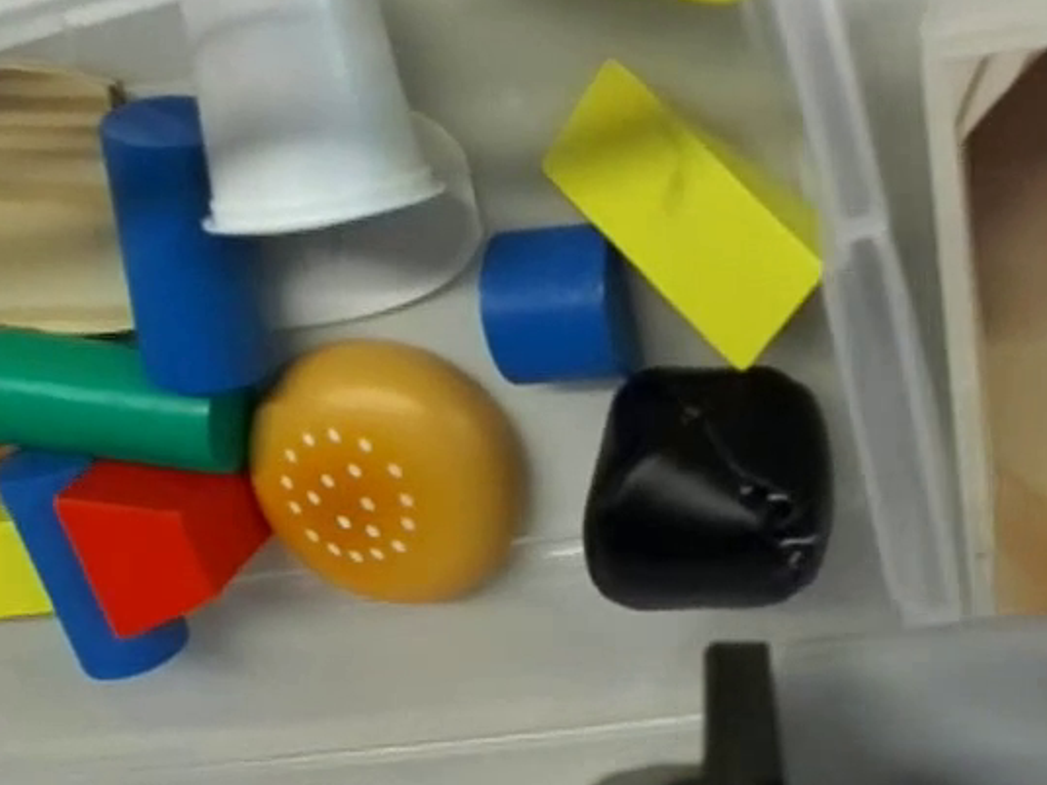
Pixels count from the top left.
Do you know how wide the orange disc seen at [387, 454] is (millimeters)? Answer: 67
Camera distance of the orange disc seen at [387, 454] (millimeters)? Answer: 341
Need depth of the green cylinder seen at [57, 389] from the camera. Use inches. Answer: 13.5
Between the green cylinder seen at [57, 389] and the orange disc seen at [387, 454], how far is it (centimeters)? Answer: 8.0
